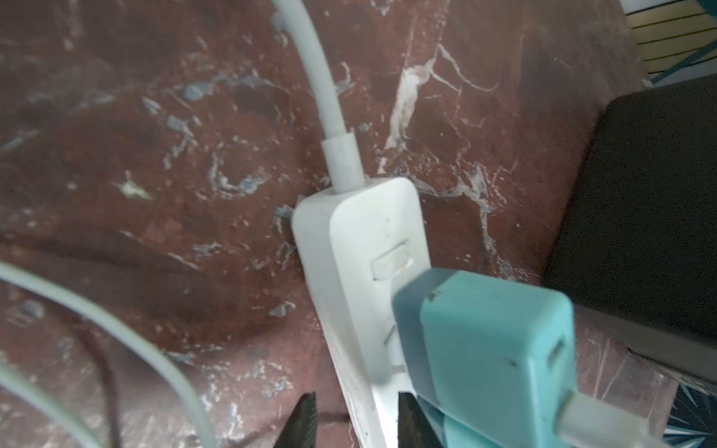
### Based on this photo, what's the distance between the spot at (373,226) and the power strip near (359,258)?
Looks like 1.1 cm.

### From where this photo was taken, how far away is the spot at (459,445)?
Close to 9.6 cm.

### Q: distance between the spot at (459,445) and the spot at (416,84)?
Looks like 13.2 cm.

### At what distance from the camera does the power strip near (359,258) appear?
Estimated at 9.2 cm.

